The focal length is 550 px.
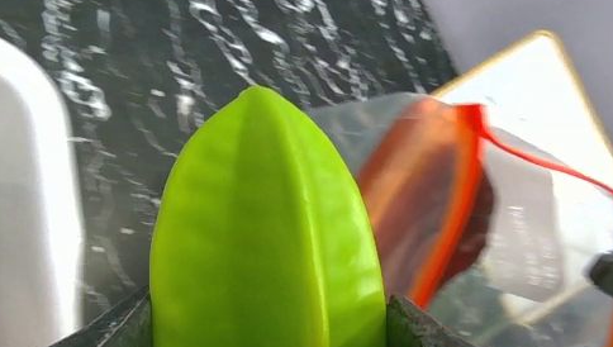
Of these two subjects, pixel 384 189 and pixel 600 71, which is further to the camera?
pixel 600 71

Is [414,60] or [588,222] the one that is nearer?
[588,222]

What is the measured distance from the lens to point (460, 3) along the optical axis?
82.3 centimetres

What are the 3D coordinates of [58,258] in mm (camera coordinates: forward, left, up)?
(228, 107, -37)

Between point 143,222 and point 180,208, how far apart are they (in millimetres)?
315

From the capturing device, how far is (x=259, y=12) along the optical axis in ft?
1.896

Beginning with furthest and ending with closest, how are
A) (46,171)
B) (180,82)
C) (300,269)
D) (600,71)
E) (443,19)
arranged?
(443,19) > (600,71) > (180,82) > (46,171) > (300,269)

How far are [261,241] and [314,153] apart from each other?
0.072ft

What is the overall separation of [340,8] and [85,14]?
12.54 inches

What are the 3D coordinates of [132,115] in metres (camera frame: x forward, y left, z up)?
(0.443, 0.141, 0.046)

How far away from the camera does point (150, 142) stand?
0.445 meters

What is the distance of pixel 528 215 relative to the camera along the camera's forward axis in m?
0.259

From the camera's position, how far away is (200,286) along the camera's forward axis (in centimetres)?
11.7

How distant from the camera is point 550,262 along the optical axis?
26.2cm

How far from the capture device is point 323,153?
0.120 metres

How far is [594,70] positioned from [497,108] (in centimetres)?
18.5

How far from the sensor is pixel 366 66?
66.6cm

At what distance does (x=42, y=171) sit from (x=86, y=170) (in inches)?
6.72

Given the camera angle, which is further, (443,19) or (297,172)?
(443,19)

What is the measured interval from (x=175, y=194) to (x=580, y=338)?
0.753 feet

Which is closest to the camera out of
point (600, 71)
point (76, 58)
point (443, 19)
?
point (76, 58)

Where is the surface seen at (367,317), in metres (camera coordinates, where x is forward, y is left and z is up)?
(0.116, -0.013, -0.031)

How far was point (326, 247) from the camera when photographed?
11.1 cm
